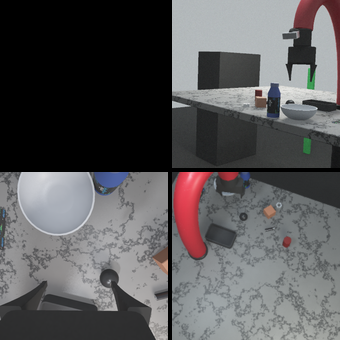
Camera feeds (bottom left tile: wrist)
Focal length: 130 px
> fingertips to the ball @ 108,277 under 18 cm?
yes
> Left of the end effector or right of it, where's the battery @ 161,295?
right
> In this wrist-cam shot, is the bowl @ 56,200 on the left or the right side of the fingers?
left
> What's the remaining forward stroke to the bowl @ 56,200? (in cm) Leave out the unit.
12.5
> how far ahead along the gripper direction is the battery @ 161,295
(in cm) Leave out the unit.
10.3
